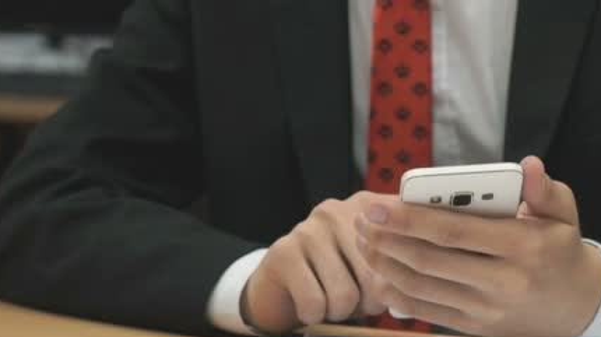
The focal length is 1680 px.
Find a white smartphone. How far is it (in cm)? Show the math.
Location: (466, 192)
Endpoints: (403, 202), (523, 178)
Span in the image = sqrt((523 - 403)^2 + (202 - 178)^2) = 122 px
Physical span ≈ 6.0 cm
Depth = focal length * physical span / span in the image = 1680 * 6.0 / 122 = 82.6 cm
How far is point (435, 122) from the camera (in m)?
1.159
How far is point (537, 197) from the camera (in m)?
0.843
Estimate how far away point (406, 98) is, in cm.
114.0
